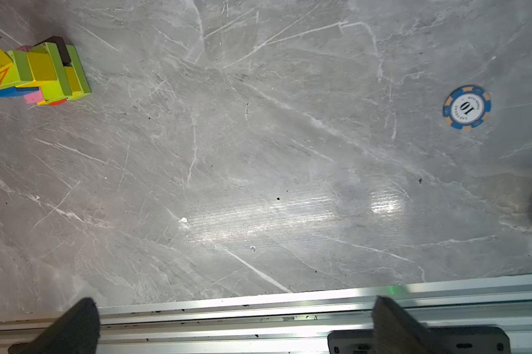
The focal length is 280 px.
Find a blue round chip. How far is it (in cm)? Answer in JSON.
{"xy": [468, 103], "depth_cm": 27.7}
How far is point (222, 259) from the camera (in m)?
0.388
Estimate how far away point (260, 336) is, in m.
0.407
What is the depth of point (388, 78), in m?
0.289
